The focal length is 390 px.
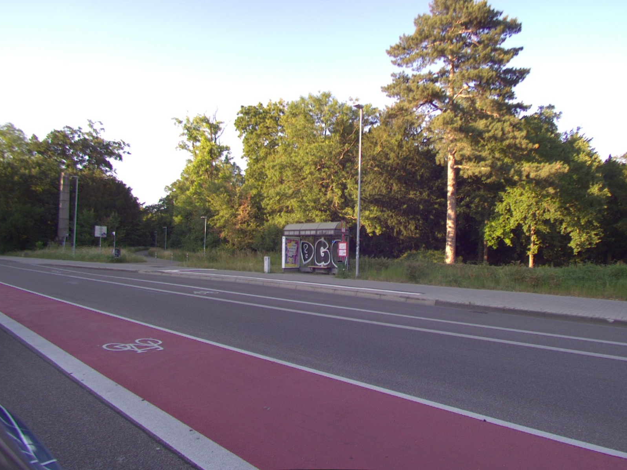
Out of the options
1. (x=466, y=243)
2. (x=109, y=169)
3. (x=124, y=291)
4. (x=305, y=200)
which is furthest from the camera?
(x=109, y=169)

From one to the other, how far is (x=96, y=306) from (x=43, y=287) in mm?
6526

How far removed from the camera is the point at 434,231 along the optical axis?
155 feet

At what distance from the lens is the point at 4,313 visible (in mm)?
8973

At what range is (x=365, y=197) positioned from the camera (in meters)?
46.5

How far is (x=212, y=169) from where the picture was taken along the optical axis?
55.8 m

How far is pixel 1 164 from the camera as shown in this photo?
201 ft

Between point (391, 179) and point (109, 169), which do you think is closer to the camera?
point (391, 179)

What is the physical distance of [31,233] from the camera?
56.0 m

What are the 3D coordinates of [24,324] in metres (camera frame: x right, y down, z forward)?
(-5.43, 1.63, 7.56)

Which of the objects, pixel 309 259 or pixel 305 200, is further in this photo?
pixel 305 200

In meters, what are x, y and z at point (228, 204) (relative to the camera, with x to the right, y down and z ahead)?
(-8.81, -3.11, 41.24)

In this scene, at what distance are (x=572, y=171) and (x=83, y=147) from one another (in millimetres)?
64938

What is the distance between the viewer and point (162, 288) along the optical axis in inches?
593

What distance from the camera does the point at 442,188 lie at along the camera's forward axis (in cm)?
5072

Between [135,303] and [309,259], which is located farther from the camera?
[309,259]

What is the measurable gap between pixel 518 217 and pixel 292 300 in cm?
3271

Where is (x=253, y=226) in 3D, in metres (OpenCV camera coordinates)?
(-5.61, -0.77, 36.98)

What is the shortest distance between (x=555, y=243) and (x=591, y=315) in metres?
45.4

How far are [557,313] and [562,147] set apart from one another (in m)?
34.7

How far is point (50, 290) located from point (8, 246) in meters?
52.9

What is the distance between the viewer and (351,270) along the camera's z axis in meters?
22.5

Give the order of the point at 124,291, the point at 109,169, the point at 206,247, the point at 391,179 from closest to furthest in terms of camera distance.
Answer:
the point at 124,291, the point at 206,247, the point at 391,179, the point at 109,169
